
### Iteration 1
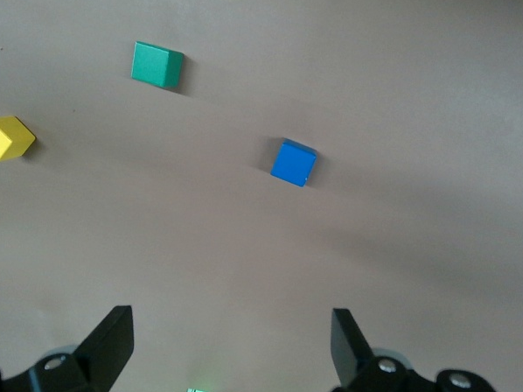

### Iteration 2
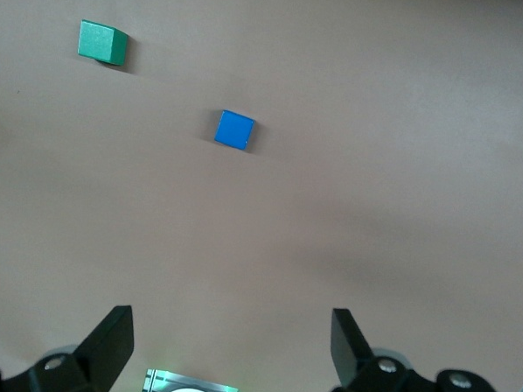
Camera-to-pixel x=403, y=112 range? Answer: About 22.3in.
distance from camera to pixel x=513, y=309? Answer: About 26.5in.
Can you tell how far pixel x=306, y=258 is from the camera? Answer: About 25.1in.
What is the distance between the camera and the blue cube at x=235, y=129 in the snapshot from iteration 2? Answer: About 20.6in.
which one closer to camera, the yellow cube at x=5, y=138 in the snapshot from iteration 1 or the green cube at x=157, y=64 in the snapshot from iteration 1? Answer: The green cube.
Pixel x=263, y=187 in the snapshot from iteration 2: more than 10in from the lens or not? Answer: Yep.
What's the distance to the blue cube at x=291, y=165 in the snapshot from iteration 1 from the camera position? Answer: About 18.4in.
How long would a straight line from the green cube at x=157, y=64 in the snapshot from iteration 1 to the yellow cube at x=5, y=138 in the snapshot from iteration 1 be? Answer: About 11.0in.
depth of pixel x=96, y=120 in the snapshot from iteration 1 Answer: About 21.2in.
